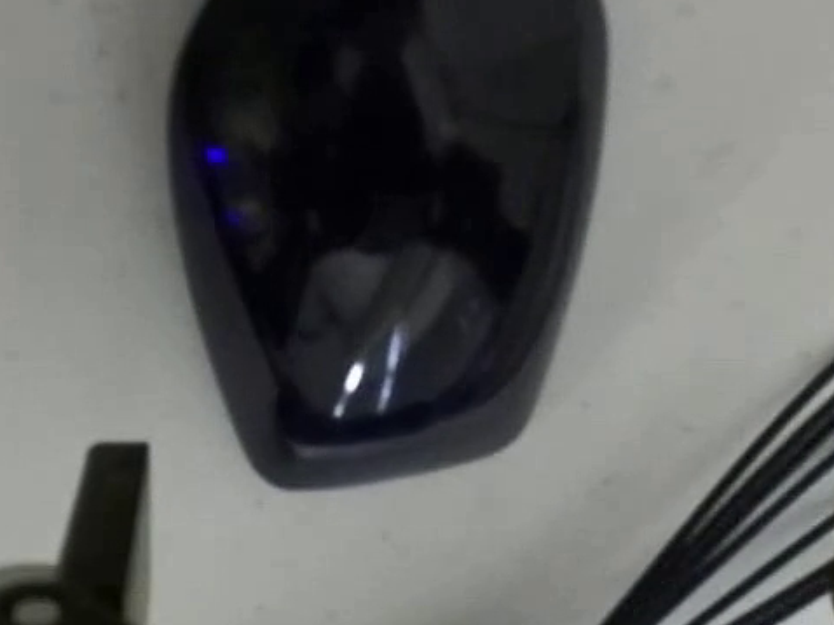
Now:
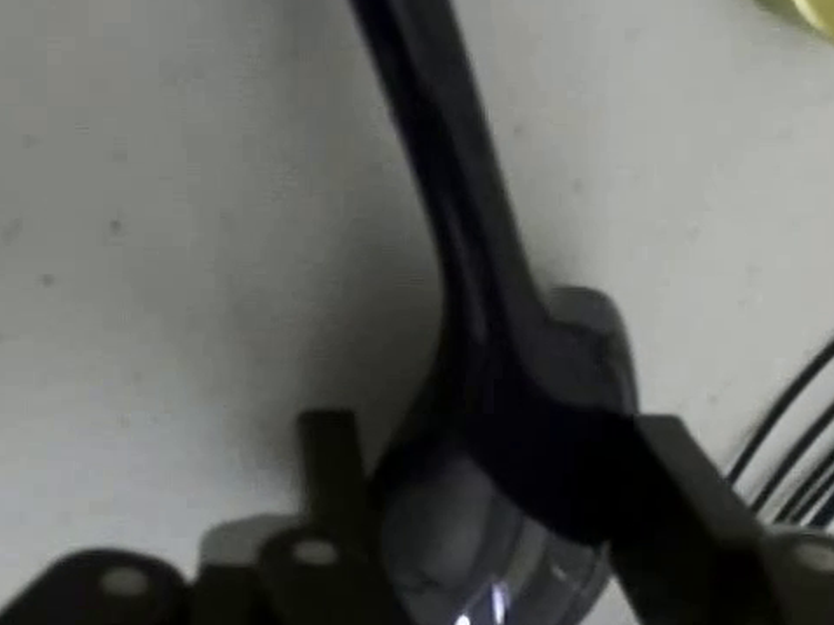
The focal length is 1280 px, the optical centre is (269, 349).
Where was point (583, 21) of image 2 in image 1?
out of view
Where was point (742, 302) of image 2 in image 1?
out of view
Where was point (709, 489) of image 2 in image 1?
on the gripper
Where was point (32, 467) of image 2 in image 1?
out of view
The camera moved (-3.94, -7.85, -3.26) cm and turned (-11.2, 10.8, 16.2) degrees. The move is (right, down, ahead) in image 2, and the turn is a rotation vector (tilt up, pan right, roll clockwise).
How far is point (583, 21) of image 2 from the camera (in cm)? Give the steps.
Match in image 1: out of view, so can't triangulate
Depth by eye ≈ 16.4 cm
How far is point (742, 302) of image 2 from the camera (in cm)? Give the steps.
Match in image 1: out of view, so can't triangulate
Depth by eye ≈ 20.9 cm
